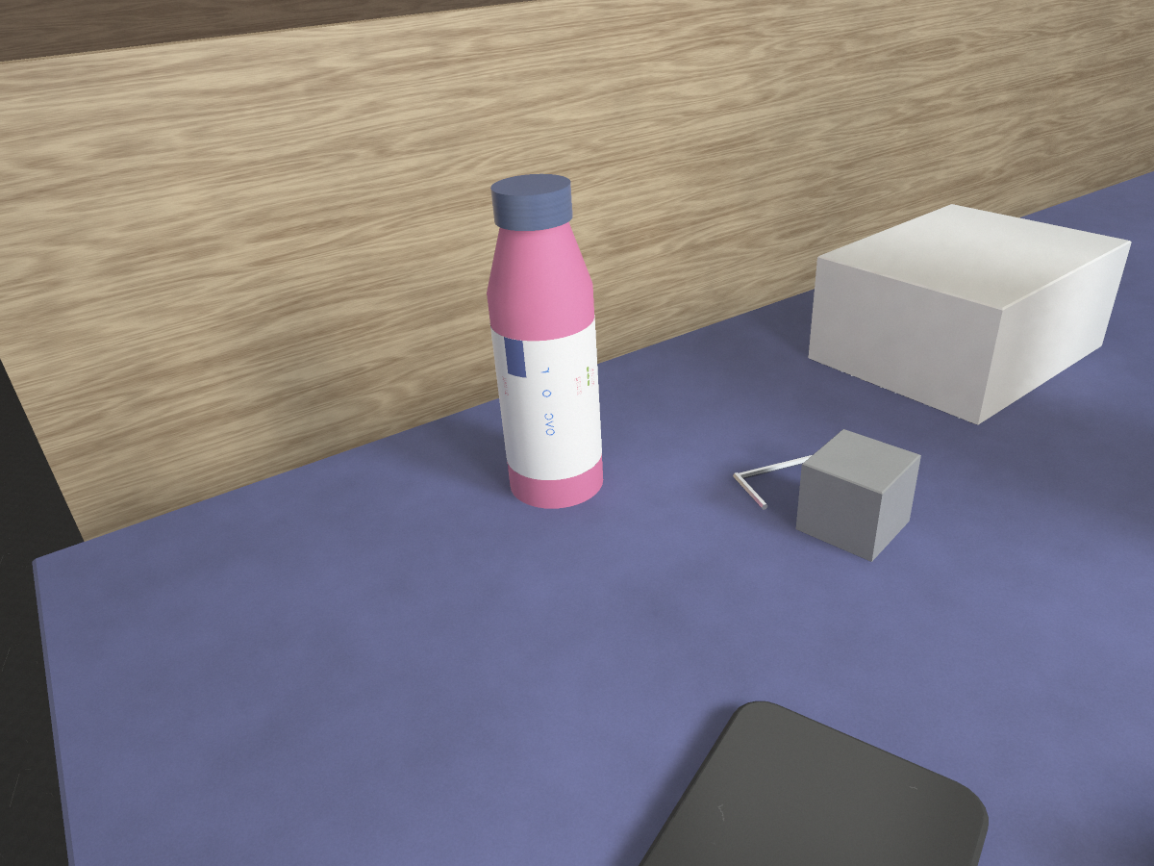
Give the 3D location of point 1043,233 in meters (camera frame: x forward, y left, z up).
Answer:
(0.450, -0.249, 0.106)

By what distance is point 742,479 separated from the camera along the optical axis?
1.220 feet

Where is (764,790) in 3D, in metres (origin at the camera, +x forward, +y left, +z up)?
(0.234, -0.052, -0.099)

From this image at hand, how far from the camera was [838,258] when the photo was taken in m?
0.436

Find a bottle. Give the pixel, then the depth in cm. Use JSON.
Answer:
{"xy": [544, 344], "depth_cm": 32.6}

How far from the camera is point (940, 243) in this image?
44.5cm

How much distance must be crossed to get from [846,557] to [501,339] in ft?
0.523

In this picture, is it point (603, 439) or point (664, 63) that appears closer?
point (603, 439)

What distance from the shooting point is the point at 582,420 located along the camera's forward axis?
1.146ft

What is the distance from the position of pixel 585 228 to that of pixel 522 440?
52.0 centimetres

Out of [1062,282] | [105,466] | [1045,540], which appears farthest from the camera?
[105,466]

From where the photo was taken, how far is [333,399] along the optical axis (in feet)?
2.487

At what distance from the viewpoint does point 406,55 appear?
2.197 feet

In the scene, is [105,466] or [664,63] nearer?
[105,466]

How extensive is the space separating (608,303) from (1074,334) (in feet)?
1.673

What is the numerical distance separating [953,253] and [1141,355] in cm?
12.3

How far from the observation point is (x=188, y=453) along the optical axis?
0.706 meters

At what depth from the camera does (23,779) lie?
1.105 metres
